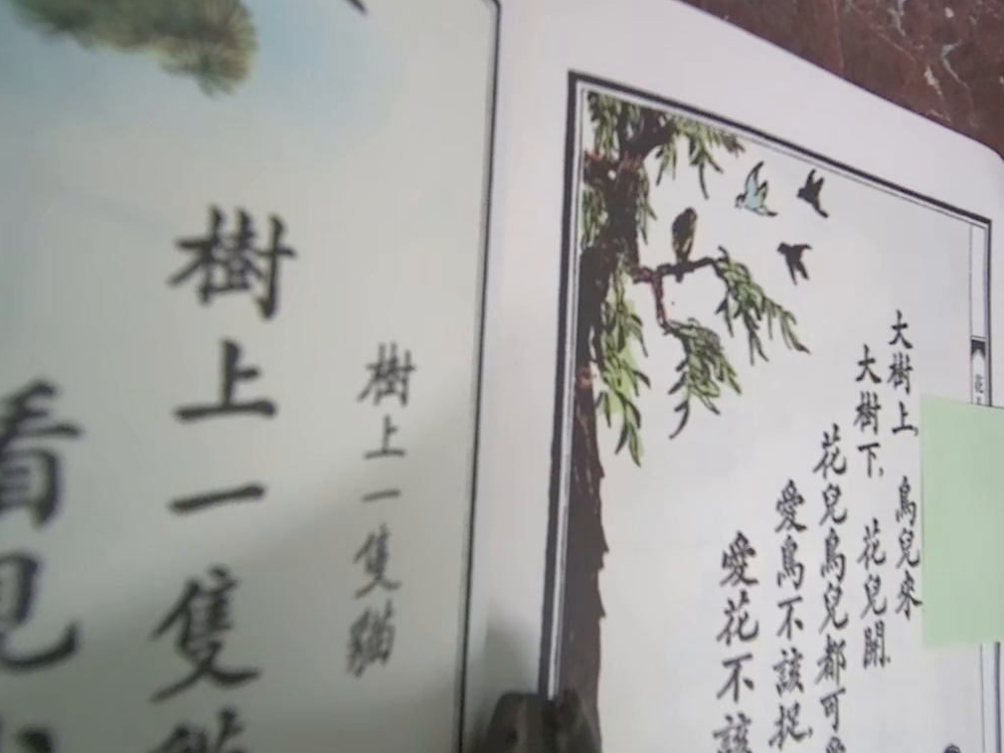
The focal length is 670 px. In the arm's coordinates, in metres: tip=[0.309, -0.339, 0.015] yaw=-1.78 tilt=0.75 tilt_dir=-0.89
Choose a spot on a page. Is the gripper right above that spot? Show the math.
Page: at (43, 28)
Where the gripper would land: (527, 710)
Error right in the image ≈ -0.058 m
Error up in the image ≈ 0.072 m
Image right, in the arm's axes = (cos(yaw), sin(yaw)) = (cos(-1.78), sin(-1.78)) = (-0.208, -0.978)
Image up, in the arm's axes = (-sin(yaw), cos(yaw)) = (0.978, -0.208)
Move = error right × image right + error up × image up = -0.058 × (-0.208, -0.978) + 0.072 × (0.978, -0.208) = (0.082, 0.042) m
Goal = tip + move = (0.309, -0.339) + (0.082, 0.042) = (0.391, -0.297) m
Distance to move = √(0.082² + 0.042²) = 0.092 m
Lined up (within 0.02 m)? 0.092 ≥ 0.02, so no
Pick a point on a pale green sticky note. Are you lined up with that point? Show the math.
Pale green sticky note: at (997, 459)
Where the gripper would land: (527, 710)
Error right in the image ≈ 0.138 m
Error up in the image ≈ 0.028 m
Image right, in the arm's axes = (cos(yaw), sin(yaw)) = (cos(-1.78), sin(-1.78)) = (-0.208, -0.978)
Image up, in the arm's axes = (-sin(yaw), cos(yaw)) = (0.978, -0.208)
Move = error right × image right + error up × image up = 0.138 × (-0.208, -0.978) + 0.028 × (0.978, -0.208) = (-0.001, -0.141) m
Goal = tip + move = (0.309, -0.339) + (-0.001, -0.141) = (0.308, -0.480) m
Distance to move = √((-0.001)² + (-0.141)²) = 0.141 m
Lined up (within 0.02 m)? 0.141 ≥ 0.02, so no
